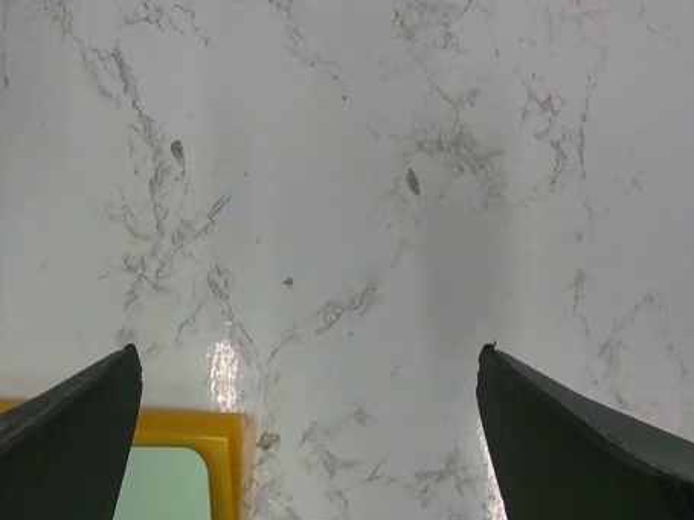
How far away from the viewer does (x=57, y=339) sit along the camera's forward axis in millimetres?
326

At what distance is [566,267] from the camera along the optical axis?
28.8 cm

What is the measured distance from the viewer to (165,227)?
0.321m

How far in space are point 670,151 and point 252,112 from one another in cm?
20.5

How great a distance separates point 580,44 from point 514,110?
0.043m

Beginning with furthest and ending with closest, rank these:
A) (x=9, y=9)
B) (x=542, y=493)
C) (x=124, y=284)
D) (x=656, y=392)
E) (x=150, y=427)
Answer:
(x=9, y=9), (x=124, y=284), (x=150, y=427), (x=656, y=392), (x=542, y=493)

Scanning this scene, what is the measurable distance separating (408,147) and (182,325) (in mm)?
150

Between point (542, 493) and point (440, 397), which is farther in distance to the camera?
point (440, 397)

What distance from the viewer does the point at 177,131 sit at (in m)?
0.325

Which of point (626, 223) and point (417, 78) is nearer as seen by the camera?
point (626, 223)

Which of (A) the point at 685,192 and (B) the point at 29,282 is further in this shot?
(B) the point at 29,282

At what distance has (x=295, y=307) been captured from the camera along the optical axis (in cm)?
30.6

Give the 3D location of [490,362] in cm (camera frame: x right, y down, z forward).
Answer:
(3.4, 2.4, 14.3)

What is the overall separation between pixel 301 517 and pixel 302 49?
0.242 metres

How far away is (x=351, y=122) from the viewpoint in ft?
1.017

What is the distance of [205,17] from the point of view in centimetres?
32.8

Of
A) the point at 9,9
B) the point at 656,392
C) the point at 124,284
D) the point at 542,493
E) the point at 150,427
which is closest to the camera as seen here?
the point at 542,493

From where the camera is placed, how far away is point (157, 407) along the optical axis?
0.313 meters

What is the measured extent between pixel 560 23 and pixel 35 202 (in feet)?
0.974

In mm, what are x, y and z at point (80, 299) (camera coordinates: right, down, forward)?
(-150, 22, 326)

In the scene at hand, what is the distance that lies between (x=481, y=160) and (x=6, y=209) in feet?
0.879

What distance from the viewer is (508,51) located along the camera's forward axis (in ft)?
0.987

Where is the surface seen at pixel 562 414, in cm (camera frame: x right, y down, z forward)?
(3.6, 2.6, 10.1)
